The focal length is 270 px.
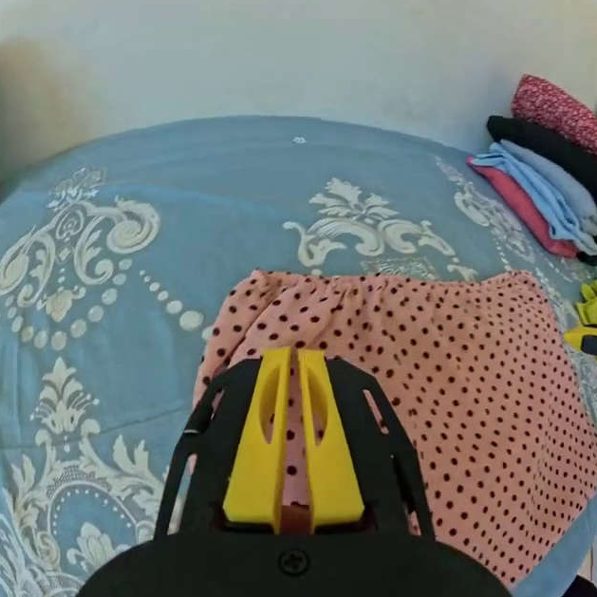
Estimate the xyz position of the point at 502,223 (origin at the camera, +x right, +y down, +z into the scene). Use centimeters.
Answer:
(46.8, -20.2, 51.9)

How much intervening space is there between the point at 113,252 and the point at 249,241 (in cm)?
15.7

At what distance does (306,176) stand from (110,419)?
15.83 inches

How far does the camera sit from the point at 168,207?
317 millimetres

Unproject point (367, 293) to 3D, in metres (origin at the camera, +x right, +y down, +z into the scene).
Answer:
(0.068, -0.006, 0.259)

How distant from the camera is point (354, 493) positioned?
5.7 centimetres

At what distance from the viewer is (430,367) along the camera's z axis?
0.760 feet

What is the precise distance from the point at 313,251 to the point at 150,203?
0.223 meters

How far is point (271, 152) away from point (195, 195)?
0.171 m

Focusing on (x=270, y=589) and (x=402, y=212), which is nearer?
(x=270, y=589)

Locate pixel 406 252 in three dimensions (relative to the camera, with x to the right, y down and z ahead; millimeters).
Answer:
(145, -66, 349)

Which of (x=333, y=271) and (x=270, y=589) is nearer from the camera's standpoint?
(x=270, y=589)

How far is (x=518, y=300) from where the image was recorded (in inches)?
12.41

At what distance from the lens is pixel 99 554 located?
0.100 metres

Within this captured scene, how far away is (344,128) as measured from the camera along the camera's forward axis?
0.569 m

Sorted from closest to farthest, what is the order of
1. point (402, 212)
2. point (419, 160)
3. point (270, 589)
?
point (270, 589)
point (402, 212)
point (419, 160)

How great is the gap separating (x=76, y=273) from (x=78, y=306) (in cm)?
4.8

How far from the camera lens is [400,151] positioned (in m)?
0.572

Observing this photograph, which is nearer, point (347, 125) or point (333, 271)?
point (333, 271)

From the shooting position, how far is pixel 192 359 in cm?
21.1

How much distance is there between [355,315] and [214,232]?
184mm

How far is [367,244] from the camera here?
0.338 meters

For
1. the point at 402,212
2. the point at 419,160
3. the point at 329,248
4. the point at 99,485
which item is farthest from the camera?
the point at 419,160
